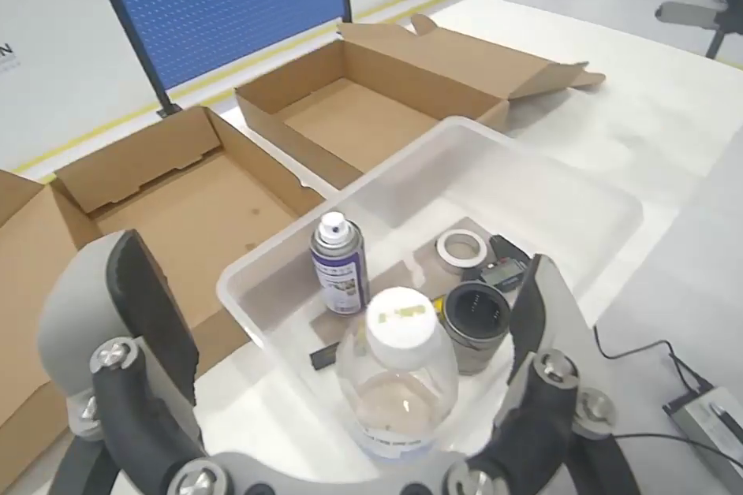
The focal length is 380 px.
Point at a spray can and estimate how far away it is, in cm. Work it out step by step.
Position in the image: (338, 265)
Endpoints: (314, 266), (365, 261)
Size in the image = √((365 - 314)² + (266 - 261)²) = 51 px
True size ≈ 4.2 cm
Depth = focal length · true size / size in the image = 380 · 4.2 / 51 = 31.3 cm
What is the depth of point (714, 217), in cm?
126.0
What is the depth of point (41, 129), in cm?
200.0
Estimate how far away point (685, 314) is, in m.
1.053
